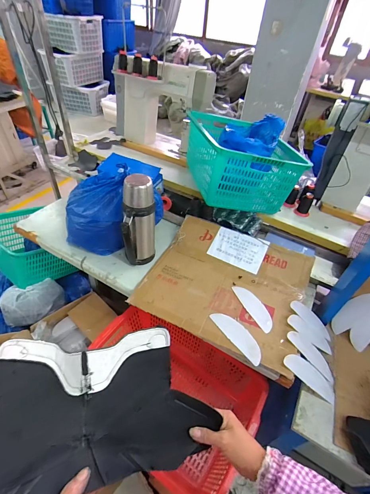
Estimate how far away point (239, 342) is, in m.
0.779
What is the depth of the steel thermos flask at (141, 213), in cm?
89.6
